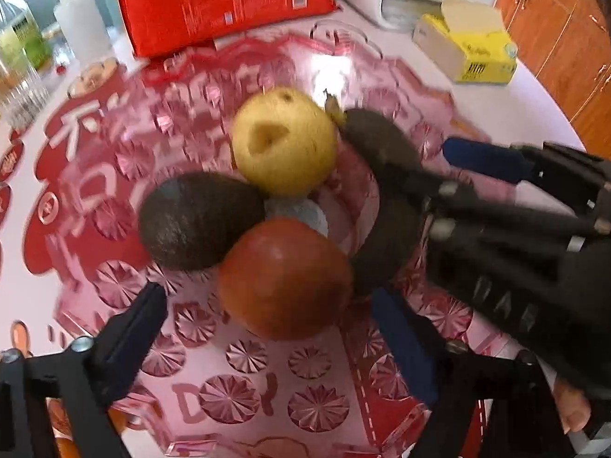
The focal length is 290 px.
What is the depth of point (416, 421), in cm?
13.4
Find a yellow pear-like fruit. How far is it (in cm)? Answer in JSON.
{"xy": [285, 139], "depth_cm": 15.9}
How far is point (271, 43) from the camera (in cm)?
19.6
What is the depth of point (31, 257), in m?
0.192
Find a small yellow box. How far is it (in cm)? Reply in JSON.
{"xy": [470, 45], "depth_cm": 23.7}
